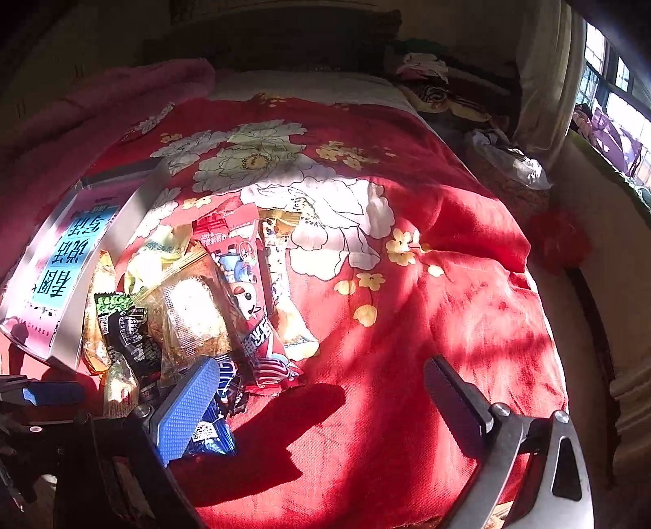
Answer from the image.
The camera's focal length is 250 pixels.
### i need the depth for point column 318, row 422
0.125 m

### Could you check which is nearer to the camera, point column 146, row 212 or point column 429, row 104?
point column 146, row 212

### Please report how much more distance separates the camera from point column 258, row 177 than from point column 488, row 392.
0.123 m

